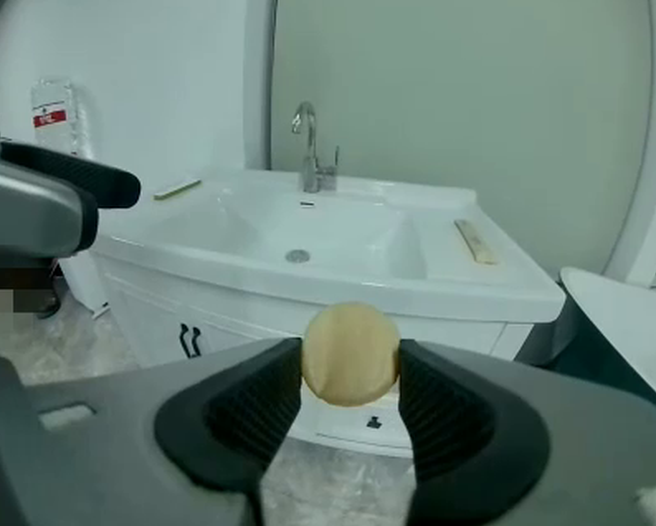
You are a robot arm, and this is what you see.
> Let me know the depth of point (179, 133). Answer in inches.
approximately 31.3 inches
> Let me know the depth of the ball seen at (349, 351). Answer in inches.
approximately 4.4 inches
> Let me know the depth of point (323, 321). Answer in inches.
approximately 4.6 inches
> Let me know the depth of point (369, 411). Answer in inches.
approximately 20.9 inches
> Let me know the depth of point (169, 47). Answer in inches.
approximately 24.6 inches
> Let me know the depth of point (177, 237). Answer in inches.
approximately 22.9 inches
